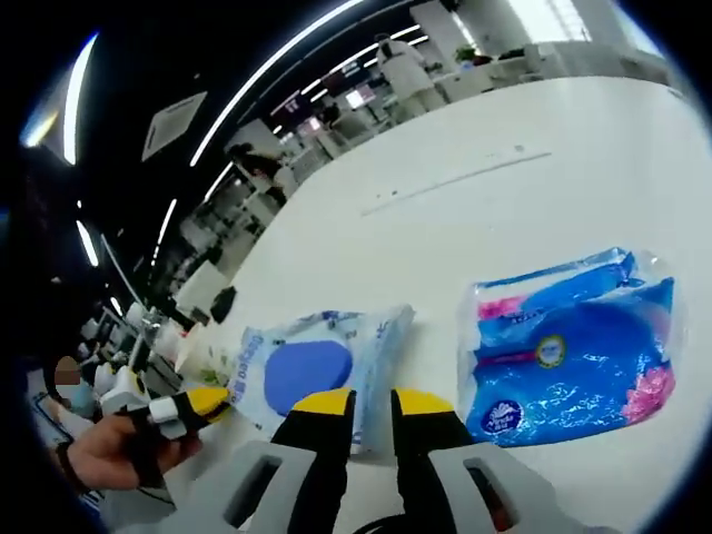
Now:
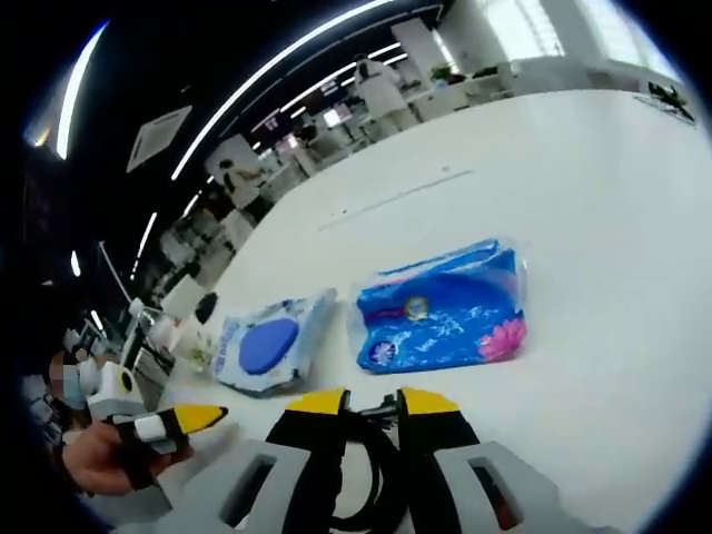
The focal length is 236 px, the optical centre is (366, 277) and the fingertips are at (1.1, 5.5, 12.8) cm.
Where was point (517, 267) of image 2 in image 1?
[674, 301]
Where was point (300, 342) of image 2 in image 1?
[365, 386]
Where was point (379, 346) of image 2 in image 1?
[497, 408]
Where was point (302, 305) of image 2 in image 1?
[354, 323]
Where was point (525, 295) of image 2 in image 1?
[680, 339]
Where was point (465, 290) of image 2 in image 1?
[611, 328]
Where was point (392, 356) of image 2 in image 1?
[514, 423]
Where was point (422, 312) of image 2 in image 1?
[557, 357]
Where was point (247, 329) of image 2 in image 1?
[274, 347]
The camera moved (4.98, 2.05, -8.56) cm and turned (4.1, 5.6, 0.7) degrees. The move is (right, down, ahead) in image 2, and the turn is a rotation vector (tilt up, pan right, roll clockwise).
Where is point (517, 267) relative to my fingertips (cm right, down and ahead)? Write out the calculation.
Match in image 1: (674, 301)
Lens distortion: too large to triangulate
Depth by eye ≈ 13.6 cm
Right of the camera ≈ 10.1 cm
Down from the camera ≈ -0.7 cm
Offset = (right, down, depth) − fingertips = (10.1, -0.7, 13.6) − (1.1, 5.5, 12.8) = (9.0, -6.2, 0.8) cm
If I closed now, would that point be between the fingertips? no
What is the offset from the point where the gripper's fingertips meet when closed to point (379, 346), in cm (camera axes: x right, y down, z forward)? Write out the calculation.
Match in image 1: (497, 408)
Lens distortion: too large to triangulate
Depth by eye ≈ 18.3 cm
Right of the camera = (x − centre x) × depth / focal length = (379 − 366) × 18.3 / 236 = 1.0 cm
Down from the camera = (y − centre y) × depth / focal length = (346 − 277) × 18.3 / 236 = 5.4 cm
Offset = (right, down, depth) − fingertips = (1.0, 5.4, 18.3) − (1.1, 5.5, 12.8) = (-0.1, -0.1, 5.5) cm
If I closed now, would that point be between the fingertips? no
